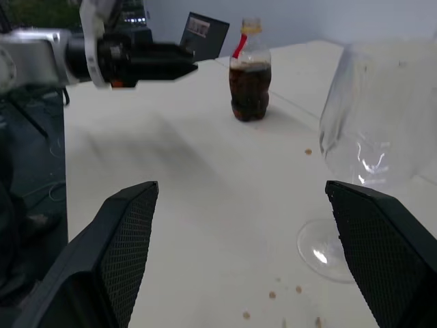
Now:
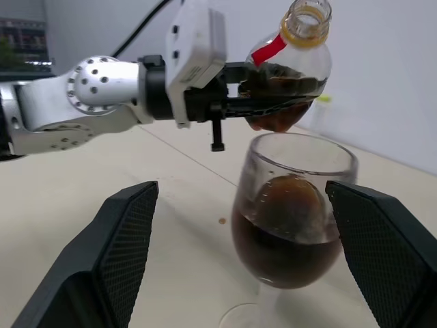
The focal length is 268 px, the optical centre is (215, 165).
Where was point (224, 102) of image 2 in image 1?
moved
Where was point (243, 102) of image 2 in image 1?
moved
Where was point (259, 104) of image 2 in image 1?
moved
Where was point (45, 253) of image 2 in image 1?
[151, 166]
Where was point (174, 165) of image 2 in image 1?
hidden
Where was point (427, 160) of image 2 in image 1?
out of view
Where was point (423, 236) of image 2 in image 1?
on the gripper
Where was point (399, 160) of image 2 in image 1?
out of view
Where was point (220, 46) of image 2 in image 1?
out of view
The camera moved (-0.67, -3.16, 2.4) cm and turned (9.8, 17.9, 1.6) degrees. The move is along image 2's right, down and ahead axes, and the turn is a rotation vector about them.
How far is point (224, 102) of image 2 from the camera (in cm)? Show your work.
Same point in image 1: it moved, so can't triangulate
Estimated depth ≈ 21.4 cm
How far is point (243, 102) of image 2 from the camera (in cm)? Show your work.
Same point in image 1: it moved, so can't triangulate
Estimated depth ≈ 21.7 cm
